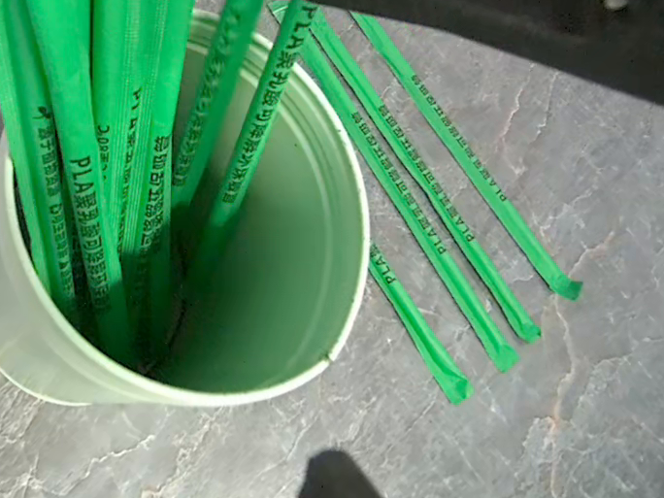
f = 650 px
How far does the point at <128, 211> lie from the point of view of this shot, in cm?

17.9 cm

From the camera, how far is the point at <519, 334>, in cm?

44.0 cm

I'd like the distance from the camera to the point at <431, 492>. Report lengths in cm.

38.6 cm

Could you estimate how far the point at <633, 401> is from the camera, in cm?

47.7 cm

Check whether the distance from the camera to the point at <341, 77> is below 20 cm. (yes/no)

no

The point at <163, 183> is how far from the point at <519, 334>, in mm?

302 mm

